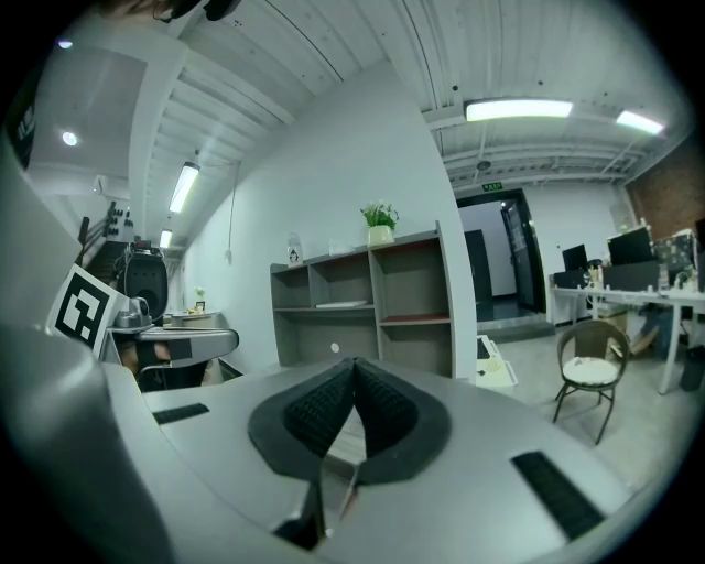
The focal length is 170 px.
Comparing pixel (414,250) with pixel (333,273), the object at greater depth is pixel (333,273).
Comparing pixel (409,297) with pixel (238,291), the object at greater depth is pixel (238,291).
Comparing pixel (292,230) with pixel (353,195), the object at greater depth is pixel (292,230).
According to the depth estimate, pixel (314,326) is 866 millimetres from the camera.
